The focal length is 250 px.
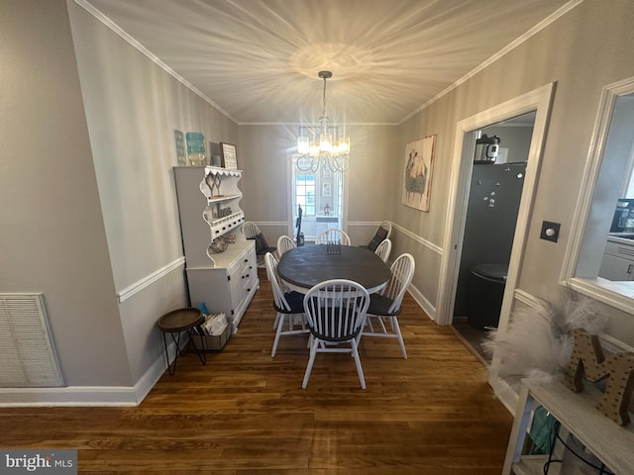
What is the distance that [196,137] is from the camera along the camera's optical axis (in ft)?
8.41

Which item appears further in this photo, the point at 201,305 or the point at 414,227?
the point at 414,227

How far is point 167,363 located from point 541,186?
9.91 ft

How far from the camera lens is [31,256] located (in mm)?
1531

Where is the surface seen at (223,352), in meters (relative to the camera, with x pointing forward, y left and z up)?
(2.35, 0.88, -1.08)

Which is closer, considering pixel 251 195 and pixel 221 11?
pixel 221 11

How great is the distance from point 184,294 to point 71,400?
998 mm

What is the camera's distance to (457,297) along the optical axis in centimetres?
286

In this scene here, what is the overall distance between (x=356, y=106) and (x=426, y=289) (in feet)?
8.38

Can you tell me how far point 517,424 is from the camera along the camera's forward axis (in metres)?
1.23

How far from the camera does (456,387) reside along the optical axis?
77.1 inches

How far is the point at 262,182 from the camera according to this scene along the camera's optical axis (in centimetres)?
460

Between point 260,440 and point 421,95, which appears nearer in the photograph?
point 260,440

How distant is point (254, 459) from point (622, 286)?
214cm

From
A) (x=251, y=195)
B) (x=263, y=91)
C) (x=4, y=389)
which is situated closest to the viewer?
(x=4, y=389)

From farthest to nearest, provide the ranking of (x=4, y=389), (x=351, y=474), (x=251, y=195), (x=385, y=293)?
(x=251, y=195), (x=385, y=293), (x=4, y=389), (x=351, y=474)

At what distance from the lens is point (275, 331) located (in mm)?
2699

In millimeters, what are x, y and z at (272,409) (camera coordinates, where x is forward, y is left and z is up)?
(1760, 310, -1208)

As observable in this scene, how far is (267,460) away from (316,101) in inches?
136

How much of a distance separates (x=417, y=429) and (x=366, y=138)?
13.6 ft

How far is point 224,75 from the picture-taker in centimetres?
231

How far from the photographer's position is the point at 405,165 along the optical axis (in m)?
3.90

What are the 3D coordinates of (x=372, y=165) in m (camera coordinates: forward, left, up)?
(4.54, -1.02, 1.30)
